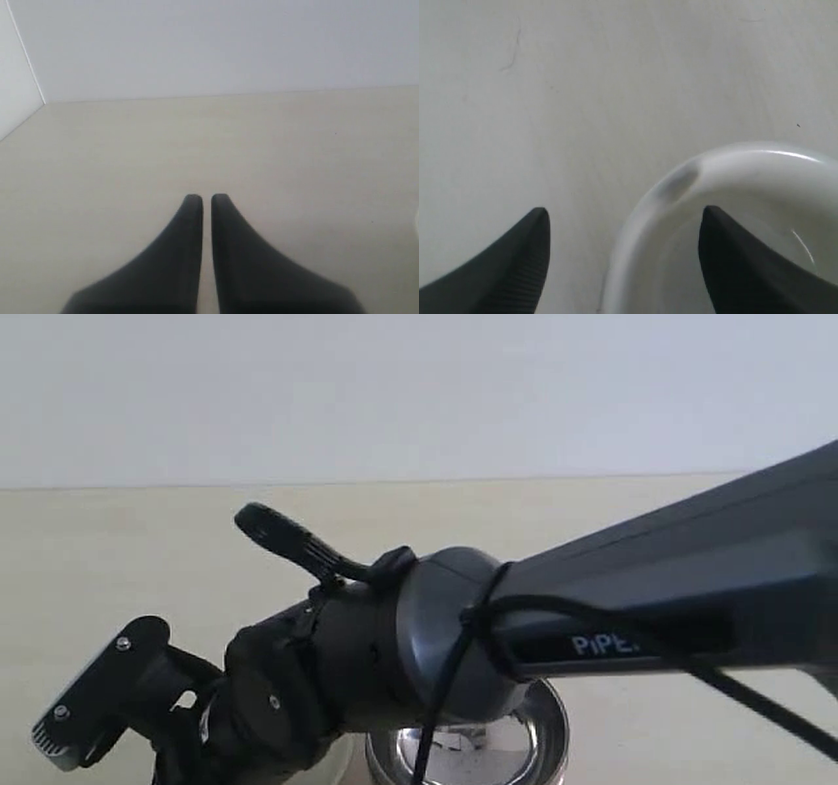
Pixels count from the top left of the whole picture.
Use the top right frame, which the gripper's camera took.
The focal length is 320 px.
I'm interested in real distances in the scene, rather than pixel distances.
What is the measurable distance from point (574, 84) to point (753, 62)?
0.108 metres

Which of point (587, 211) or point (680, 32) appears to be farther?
point (680, 32)

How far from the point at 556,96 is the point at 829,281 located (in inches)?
6.73

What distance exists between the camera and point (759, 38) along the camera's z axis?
0.200 metres

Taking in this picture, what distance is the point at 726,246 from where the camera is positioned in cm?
9.3

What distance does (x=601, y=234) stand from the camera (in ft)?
0.535

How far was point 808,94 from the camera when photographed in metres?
0.192

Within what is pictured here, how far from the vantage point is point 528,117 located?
178 millimetres

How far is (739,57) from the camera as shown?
0.196 m

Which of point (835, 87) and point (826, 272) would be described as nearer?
point (826, 272)

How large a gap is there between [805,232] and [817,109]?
0.072 m

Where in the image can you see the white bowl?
(681, 177)

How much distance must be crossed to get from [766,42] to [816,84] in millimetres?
39

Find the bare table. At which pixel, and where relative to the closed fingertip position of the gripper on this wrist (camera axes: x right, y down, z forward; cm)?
(549, 99), offset (-4.3, -5.7, 6.1)

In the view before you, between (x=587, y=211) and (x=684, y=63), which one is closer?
(x=587, y=211)

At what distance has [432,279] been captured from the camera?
0.504ft

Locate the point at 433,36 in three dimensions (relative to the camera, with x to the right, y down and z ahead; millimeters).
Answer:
(-112, -62, 188)

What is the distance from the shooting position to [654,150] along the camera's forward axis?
0.580ft

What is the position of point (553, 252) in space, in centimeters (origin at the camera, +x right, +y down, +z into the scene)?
(-3.6, 5.4, 15.9)
